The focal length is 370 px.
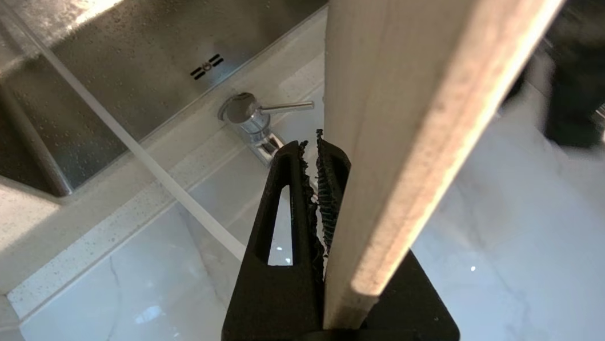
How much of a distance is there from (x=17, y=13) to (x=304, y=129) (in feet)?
1.30

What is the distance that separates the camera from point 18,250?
426 mm

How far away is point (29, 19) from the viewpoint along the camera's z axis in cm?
43.1

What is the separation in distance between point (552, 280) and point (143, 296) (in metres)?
0.57

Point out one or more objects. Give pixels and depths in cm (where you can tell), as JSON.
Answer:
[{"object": "faucet lever", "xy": [287, 107], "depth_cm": 56.4}, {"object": "board", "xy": [414, 102]}]

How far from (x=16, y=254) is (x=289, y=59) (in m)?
0.45

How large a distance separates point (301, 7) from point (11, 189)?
0.43m

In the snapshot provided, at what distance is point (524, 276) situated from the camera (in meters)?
0.52

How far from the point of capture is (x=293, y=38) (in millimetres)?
530

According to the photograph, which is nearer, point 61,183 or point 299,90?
point 61,183

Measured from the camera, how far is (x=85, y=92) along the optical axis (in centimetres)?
47.5

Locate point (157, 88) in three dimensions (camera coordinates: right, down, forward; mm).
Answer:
(-198, -111, 488)

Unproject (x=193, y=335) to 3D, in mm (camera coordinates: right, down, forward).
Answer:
(-147, 222, 486)

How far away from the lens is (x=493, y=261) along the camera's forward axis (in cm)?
52.5

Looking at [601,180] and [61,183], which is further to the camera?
[601,180]

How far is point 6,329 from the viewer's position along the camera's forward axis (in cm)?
45.7

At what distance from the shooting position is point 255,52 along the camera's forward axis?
0.52m
